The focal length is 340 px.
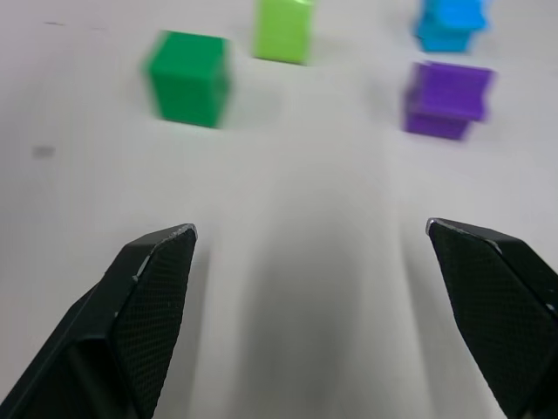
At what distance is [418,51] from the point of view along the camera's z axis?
0.701 ft

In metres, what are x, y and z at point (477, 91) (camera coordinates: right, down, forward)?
(0.089, -0.052, 0.151)

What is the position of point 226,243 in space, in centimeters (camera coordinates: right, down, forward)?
(-1.9, 1.3, 12.6)

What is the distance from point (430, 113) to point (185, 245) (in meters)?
0.123

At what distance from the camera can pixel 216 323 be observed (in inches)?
4.31

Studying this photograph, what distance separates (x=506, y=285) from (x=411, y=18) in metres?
0.230

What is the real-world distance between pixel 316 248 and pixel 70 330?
87 millimetres

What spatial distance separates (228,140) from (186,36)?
1.98 inches

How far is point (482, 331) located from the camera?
77 mm

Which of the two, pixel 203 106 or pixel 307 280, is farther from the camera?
pixel 203 106

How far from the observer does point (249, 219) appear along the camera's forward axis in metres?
0.133

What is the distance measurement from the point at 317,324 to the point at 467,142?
12.3 cm

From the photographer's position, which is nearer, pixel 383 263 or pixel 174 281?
pixel 174 281

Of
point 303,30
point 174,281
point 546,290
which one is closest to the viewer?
point 546,290

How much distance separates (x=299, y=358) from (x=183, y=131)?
0.110m

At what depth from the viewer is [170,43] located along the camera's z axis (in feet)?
0.490

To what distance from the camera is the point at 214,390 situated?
0.099 metres

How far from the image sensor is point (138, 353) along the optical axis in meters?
0.064

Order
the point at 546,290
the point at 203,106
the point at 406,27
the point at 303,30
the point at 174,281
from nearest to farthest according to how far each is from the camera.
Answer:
the point at 546,290 → the point at 174,281 → the point at 203,106 → the point at 303,30 → the point at 406,27

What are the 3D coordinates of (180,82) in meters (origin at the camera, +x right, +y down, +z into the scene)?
(-0.041, -0.051, 0.141)

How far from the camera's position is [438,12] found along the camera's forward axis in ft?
0.633

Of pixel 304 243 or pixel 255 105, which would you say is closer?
pixel 304 243

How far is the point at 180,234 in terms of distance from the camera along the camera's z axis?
0.095 meters
